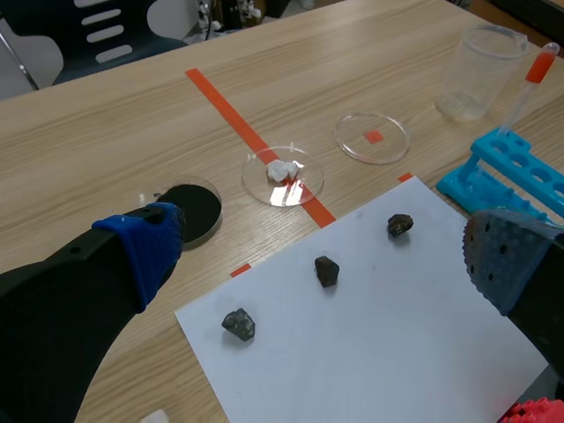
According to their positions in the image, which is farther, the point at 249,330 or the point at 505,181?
the point at 505,181

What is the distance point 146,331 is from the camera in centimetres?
28.2

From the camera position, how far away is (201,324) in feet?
0.941

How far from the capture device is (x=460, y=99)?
0.441m

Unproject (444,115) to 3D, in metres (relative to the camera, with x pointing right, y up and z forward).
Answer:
(0.215, 0.139, 0.467)

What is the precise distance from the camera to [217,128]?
1.410 ft

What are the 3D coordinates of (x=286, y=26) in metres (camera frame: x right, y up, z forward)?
(0.002, 0.326, 0.586)

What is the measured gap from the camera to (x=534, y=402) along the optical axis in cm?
25.2

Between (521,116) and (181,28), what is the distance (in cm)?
176.1

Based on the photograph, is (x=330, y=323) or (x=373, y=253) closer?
(x=330, y=323)

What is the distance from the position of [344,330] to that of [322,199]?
14.0 cm

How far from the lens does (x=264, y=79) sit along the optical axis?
0.495 metres

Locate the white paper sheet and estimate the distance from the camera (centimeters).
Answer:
(379,352), 28.0 centimeters

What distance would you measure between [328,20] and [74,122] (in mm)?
445

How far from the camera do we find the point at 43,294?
63 mm

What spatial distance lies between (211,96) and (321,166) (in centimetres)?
18.8

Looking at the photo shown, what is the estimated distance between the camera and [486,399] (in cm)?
26.3

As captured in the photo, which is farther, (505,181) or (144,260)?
(505,181)
